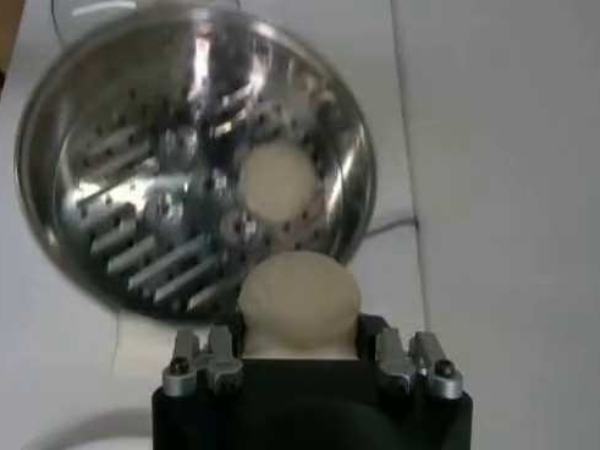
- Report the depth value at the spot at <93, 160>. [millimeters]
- Around 373 mm.
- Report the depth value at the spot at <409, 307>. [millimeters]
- Around 555 mm.
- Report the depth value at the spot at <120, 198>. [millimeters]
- Around 370 mm.
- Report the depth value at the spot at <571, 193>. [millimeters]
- Around 367 mm.
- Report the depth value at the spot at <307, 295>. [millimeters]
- Around 217 mm.
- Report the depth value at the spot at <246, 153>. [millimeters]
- Around 414 mm.
